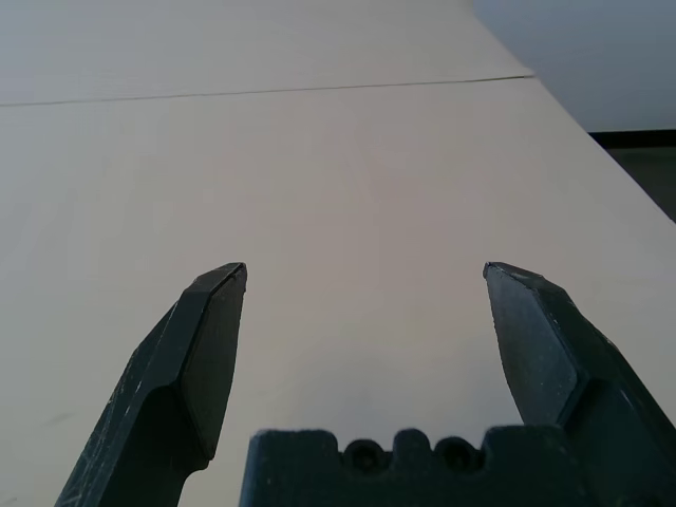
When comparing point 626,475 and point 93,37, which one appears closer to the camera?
point 626,475

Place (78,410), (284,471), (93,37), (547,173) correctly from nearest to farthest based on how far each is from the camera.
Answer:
(284,471)
(78,410)
(547,173)
(93,37)

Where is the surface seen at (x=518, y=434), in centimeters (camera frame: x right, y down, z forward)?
(2.7, 2.7, 6.1)

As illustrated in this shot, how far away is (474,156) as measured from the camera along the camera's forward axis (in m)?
0.33

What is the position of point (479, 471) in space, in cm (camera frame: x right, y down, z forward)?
(2.0, 3.0, 5.7)

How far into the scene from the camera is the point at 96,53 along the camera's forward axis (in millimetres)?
487

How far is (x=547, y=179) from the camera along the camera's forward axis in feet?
0.99

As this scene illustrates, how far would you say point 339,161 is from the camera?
327mm

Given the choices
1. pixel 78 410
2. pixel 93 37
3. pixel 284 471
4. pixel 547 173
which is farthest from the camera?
pixel 93 37

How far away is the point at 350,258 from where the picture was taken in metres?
0.26

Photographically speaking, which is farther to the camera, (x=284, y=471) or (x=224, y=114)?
(x=224, y=114)

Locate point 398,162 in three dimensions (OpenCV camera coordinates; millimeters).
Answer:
(51, -71, 323)

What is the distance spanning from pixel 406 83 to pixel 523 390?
378 mm

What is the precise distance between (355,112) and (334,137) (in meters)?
0.05

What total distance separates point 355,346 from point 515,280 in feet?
0.38

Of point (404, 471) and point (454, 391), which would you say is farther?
point (454, 391)

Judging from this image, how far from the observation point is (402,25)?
531mm

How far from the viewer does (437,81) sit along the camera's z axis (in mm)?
419

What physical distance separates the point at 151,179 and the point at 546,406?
306 millimetres

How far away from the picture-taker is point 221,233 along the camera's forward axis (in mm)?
272

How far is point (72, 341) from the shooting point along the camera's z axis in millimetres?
219

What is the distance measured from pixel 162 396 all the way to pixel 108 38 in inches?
23.22

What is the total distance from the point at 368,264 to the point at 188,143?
201 millimetres
